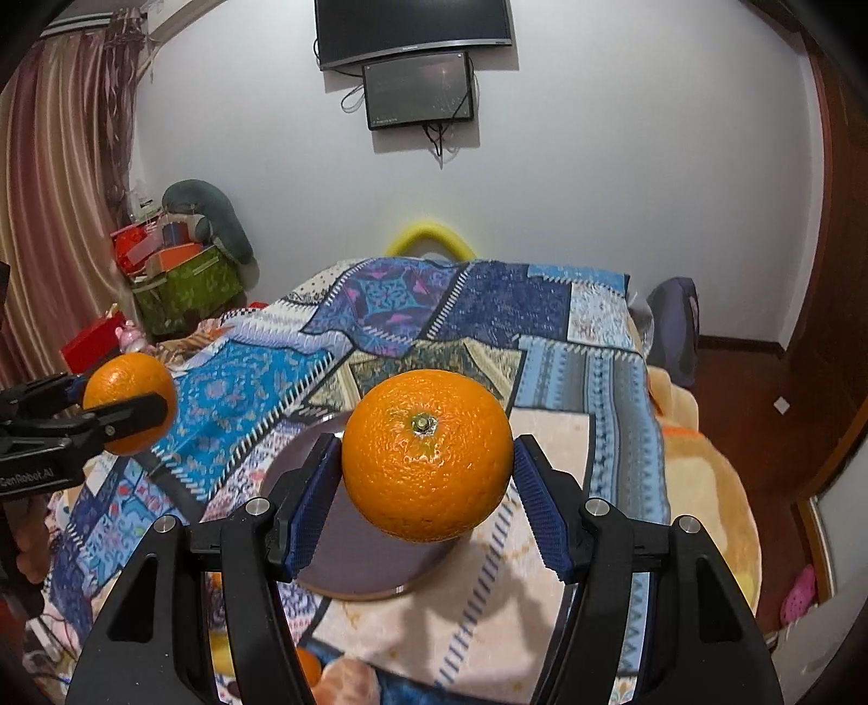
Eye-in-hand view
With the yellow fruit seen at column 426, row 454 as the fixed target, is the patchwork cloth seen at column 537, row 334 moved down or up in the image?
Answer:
down
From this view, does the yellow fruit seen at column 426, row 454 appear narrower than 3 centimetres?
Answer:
no
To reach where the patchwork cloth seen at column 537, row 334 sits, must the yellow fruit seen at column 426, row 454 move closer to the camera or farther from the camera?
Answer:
farther
